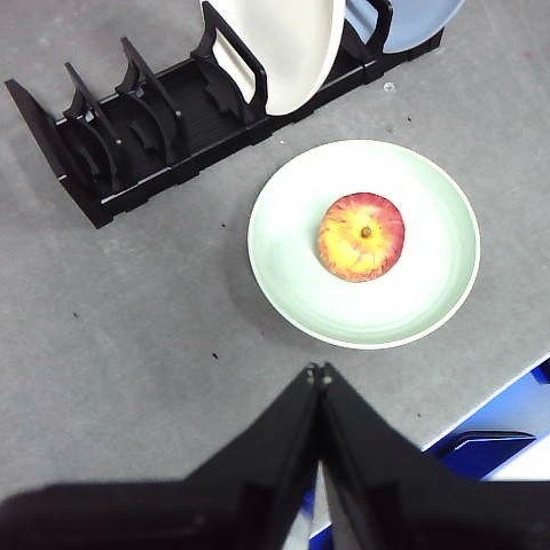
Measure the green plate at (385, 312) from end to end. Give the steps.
Real size ≈ 19.8 cm
Endpoints: (255, 208), (473, 280)
Size in pixels = √((473 − 255)² + (280 − 208)²) = 230 px
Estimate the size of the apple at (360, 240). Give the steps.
Real size ≈ 7.0 cm
Endpoints: (360, 193), (360, 281)
Size in pixels = 281 − 193 = 88 px
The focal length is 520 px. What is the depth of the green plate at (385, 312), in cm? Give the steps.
Depth = focal length × real size ÷ size in pixels = 520 × 19.8 ÷ 230 = 44.8 cm
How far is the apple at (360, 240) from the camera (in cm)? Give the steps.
Depth = focal length × real size ÷ size in pixels = 520 × 7.0 ÷ 88 = 41.4 cm
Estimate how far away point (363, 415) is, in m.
0.101
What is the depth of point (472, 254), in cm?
45.0
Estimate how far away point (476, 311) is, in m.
0.448
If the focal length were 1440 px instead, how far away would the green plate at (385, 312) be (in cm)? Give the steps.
Depth = focal length × real size ÷ size in pixels = 1440 × 19.8 ÷ 230 = 124.0 cm
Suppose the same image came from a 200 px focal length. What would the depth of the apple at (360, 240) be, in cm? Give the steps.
Depth = focal length × real size ÷ size in pixels = 200 × 7.0 ÷ 88 = 15.9 cm
